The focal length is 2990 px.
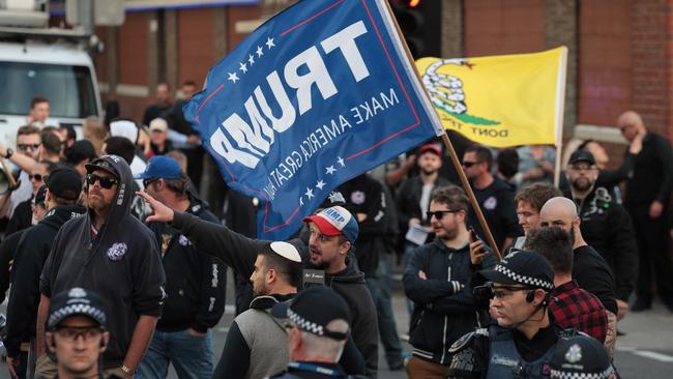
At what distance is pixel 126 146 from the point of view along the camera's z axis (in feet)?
68.9

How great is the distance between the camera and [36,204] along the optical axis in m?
17.9

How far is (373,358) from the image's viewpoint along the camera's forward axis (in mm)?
14344

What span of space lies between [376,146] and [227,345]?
369cm

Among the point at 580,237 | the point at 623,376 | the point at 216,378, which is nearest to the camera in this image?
the point at 216,378

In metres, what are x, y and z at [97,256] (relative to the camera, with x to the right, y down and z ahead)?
(-1.13, 0.32, 14.20)

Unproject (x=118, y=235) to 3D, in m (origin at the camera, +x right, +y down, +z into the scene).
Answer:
(-1.04, 0.22, 14.32)

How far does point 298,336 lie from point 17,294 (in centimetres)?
604

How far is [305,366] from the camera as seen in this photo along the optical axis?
388 inches

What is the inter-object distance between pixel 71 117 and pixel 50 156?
13993 mm

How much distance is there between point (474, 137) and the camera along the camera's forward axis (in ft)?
72.7

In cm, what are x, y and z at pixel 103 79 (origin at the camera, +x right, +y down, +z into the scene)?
(-583, -275, 7456)

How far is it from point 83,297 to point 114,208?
3.84m

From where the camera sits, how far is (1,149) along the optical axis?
920 inches

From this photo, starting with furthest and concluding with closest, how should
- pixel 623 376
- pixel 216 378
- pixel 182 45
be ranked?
pixel 182 45
pixel 623 376
pixel 216 378

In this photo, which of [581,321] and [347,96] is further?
[347,96]

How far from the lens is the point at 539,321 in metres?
12.0

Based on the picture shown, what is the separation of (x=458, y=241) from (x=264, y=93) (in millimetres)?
1843

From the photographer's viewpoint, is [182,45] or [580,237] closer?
[580,237]

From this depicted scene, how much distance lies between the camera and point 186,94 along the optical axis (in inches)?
1876

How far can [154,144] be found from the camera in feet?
113

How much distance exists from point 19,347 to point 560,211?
3046 millimetres
